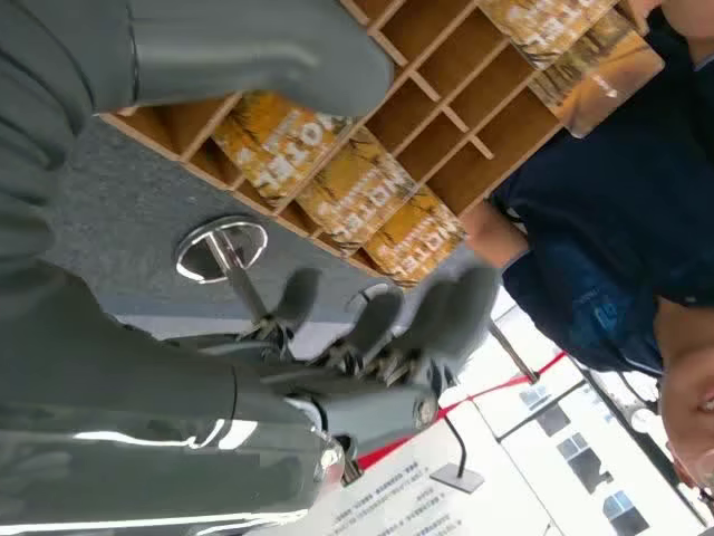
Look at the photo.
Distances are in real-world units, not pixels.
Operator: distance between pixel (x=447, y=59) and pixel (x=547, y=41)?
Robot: roughly 43 mm
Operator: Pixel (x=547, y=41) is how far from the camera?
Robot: roughly 196 mm
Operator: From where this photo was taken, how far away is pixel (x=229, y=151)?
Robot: roughly 214 mm
